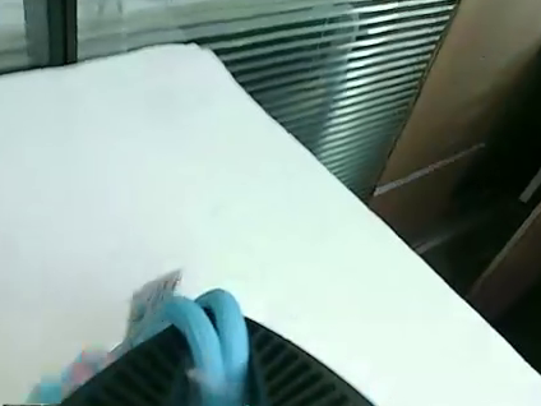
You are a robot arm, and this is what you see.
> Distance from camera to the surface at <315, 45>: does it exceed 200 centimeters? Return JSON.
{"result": false}
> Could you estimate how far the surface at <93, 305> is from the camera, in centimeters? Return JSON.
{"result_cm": 48.0}
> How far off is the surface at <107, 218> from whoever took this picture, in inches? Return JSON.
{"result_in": 21.8}
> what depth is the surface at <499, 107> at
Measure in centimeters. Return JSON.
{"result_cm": 150.2}
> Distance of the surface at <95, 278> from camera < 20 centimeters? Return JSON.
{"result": false}
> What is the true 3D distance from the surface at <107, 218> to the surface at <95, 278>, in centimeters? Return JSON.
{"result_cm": 7.5}
